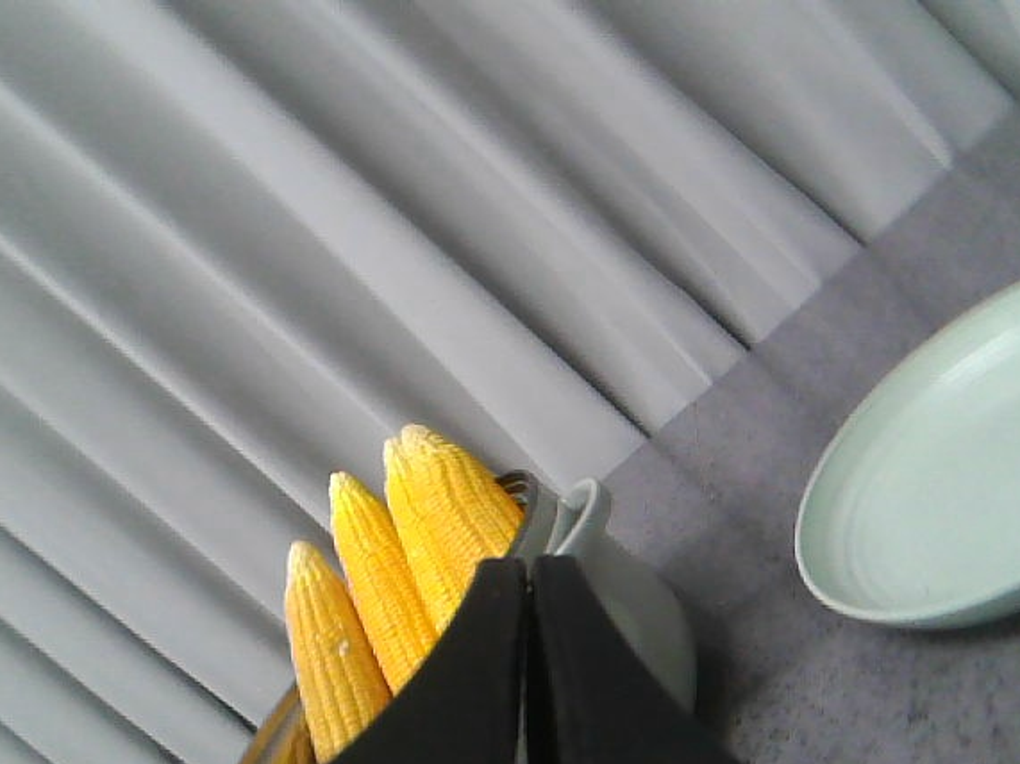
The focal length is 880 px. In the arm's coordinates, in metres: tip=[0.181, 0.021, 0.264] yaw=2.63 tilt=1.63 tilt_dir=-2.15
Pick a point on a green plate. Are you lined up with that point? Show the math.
Green plate: pixel (951, 507)
Going straight down, the gripper lands: below the image
Error right in the image ≈ 0.068 m
Error up in the image ≈ 0.259 m
Image right, in the arm's axes = (cos(yaw), sin(yaw)) = (cos(2.63), sin(2.63)) = (-0.872, 0.490)
Image up, in the arm's axes = (-sin(yaw), cos(yaw)) = (-0.490, -0.872)
Move = error right * image right + error up * image up = 0.068 * (-0.872, 0.490) + 0.259 * (-0.490, -0.872) = (-0.186, -0.193) m
Target = tip + move = (0.181, 0.021) + (-0.186, -0.193) = (-0.005, -0.172) m
Length of the move = sqrt((-0.186)^2 + (-0.193)^2) = 0.268 m
Lined up (within 0.02 m)? 0.268 >= 0.02, so no
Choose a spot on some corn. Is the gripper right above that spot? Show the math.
Corn: pixel (343, 691)
Going straight down, the gripper lands: below the image
Error right in the image ≈ -0.238 m
Error up in the image ≈ 0.336 m
Image right, in the arm's axes = (cos(yaw), sin(yaw)) = (cos(2.63), sin(2.63)) = (-0.872, 0.490)
Image up, in the arm's axes = (-sin(yaw), cos(yaw)) = (-0.490, -0.872)
Move = error right * image right + error up * image up = -0.238 * (-0.872, 0.490) + 0.336 * (-0.490, -0.872) = (0.043, -0.410) m
Target = tip + move = (0.181, 0.021) + (0.043, -0.410) = (0.224, -0.389) m
Length of the move = sqrt(0.043^2 + (-0.410)^2) = 0.412 m
Lined up (within 0.02 m)? 0.412 >= 0.02, so no
